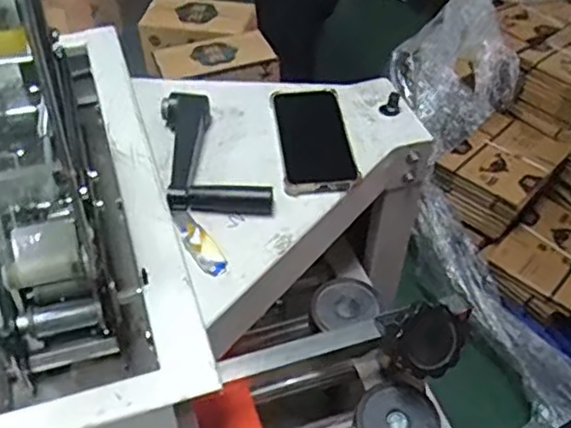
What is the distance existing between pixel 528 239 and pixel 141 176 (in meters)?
1.125

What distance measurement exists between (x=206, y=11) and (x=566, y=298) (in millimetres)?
960

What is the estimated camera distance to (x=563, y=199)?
5.039ft

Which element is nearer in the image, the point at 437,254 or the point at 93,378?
the point at 93,378

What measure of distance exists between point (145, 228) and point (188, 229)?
50mm

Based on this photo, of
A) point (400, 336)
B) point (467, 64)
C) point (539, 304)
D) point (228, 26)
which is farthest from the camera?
point (467, 64)

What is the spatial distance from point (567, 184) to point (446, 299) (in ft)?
1.309

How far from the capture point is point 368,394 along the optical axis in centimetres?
61.1

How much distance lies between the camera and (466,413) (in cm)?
142.4

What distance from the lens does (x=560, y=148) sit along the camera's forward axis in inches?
59.31

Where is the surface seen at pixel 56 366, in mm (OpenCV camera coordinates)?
(-204, 136, 571)

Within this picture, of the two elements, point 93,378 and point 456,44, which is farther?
point 456,44

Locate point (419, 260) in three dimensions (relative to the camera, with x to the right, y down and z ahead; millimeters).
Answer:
(338, 117, 1605)

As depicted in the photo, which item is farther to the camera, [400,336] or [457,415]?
[457,415]

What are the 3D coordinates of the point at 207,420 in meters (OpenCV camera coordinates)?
(-0.072, 0.193, 0.594)

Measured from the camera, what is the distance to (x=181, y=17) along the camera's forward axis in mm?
1117

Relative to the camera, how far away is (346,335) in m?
0.586

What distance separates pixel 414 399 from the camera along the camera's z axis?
587mm

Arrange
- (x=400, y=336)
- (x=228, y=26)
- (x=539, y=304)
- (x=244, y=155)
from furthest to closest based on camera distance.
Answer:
1. (x=539, y=304)
2. (x=228, y=26)
3. (x=244, y=155)
4. (x=400, y=336)

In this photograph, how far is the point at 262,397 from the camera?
2.320 ft

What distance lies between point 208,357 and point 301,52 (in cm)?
120.7

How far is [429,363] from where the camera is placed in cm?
54.9

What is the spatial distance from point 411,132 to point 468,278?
83.4cm
